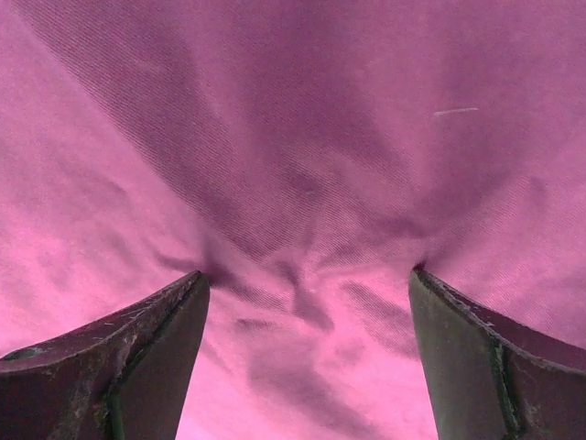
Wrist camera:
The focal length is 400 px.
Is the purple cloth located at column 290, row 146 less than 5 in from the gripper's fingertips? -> yes
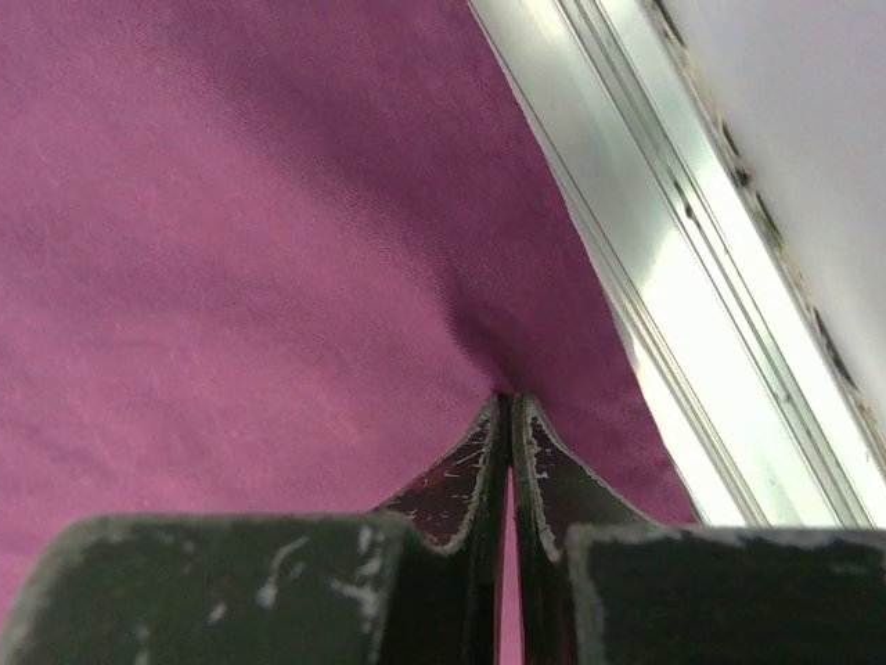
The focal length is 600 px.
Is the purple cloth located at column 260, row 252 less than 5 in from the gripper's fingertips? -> yes
